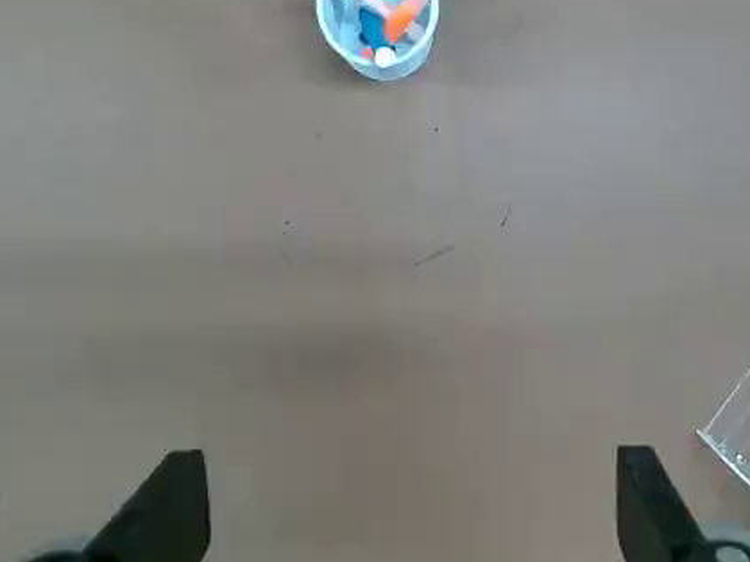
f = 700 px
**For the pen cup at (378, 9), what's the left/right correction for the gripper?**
Left: 2.1 in.

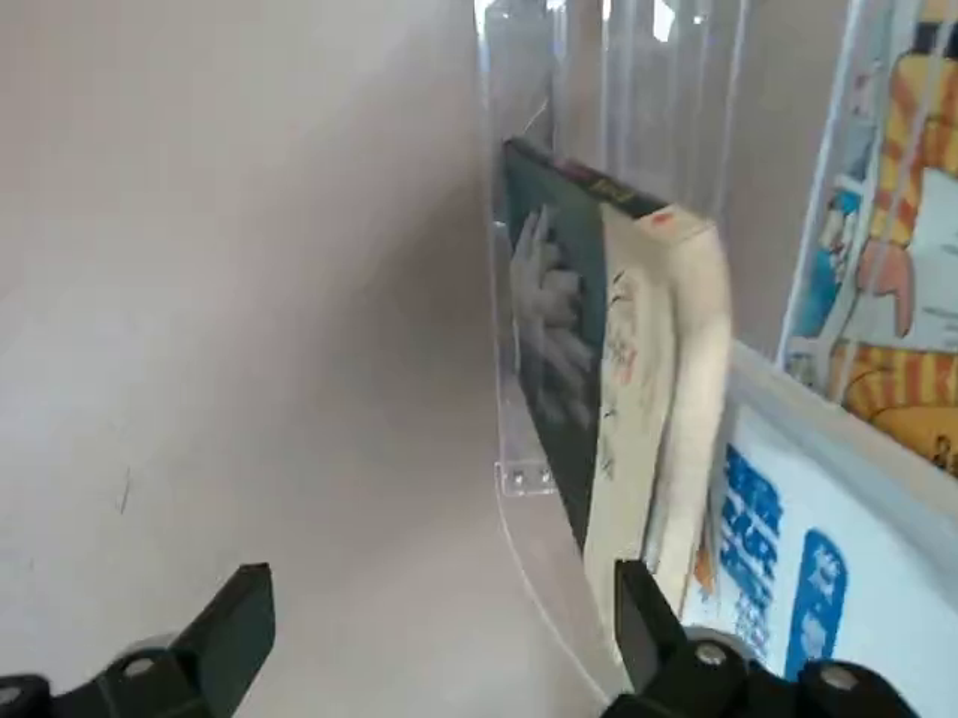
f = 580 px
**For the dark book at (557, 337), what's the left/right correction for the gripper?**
Right: 1.7 in.

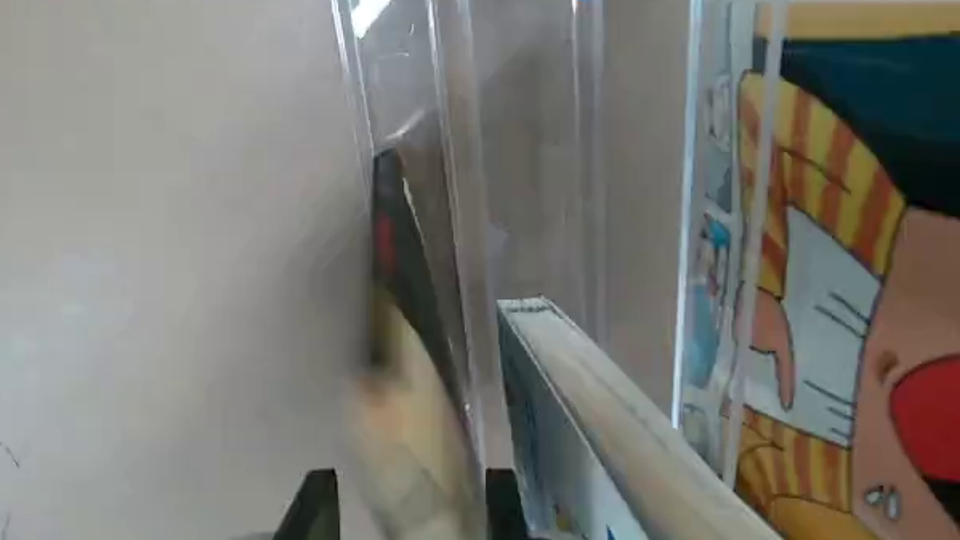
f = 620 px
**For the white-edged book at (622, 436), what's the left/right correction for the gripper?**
Right: 2.2 in.

